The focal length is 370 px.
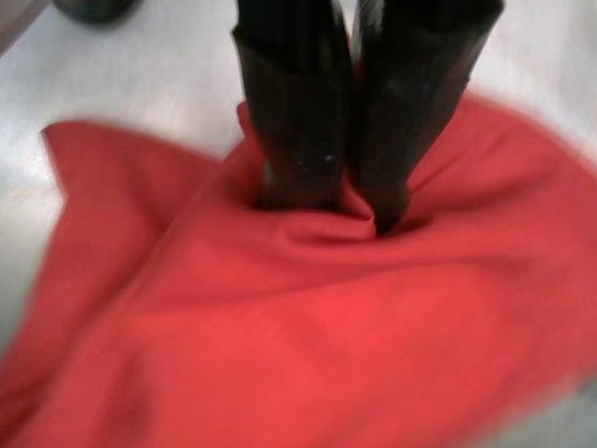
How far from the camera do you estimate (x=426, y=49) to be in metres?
0.056

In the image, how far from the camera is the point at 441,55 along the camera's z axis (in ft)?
0.184

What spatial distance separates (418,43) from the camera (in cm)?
5.5

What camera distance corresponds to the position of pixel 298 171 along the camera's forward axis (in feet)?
0.210

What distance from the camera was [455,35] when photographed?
0.176 feet

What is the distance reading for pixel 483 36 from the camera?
5.9 cm

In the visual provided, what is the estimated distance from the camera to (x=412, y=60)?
0.187ft

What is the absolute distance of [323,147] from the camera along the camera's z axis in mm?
59

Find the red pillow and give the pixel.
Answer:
(307, 337)
